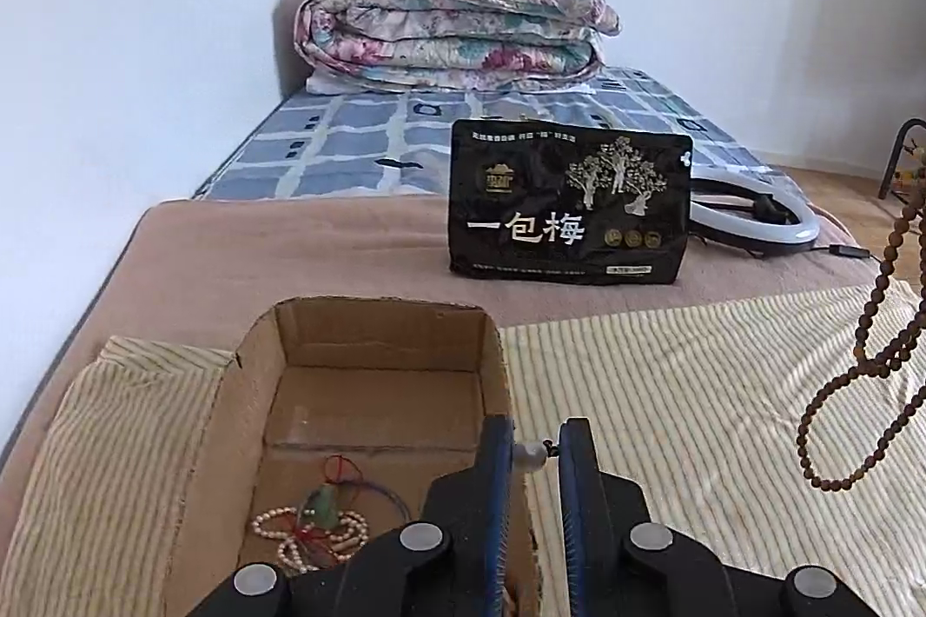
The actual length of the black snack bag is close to 23.2 centimeters.
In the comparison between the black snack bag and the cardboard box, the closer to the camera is the cardboard box.
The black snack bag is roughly 15.1 centimeters across.
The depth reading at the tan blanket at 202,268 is 48.4 centimeters.
